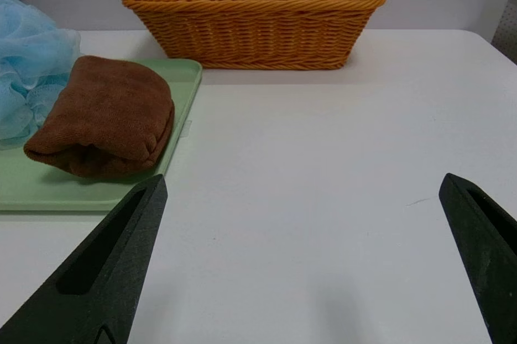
**To bring the brown basket at (230, 33) to the towel at (99, 138), should the robot move it toward the left or the right side of the image?
(a) right
(b) left**
b

**Would the gripper, opening to 2 inches, be too small for the towel at (99, 138)?
(a) Yes
(b) No**
a

**Starting at the brown basket at (230, 33) in the picture, would you move down or up to reach the towel at (99, 138)?
(a) down
(b) up**
a

**does moving the brown basket at (230, 33) to the towel at (99, 138) mean bringing it closer to the camera or farther from the camera?
(a) farther
(b) closer**
b

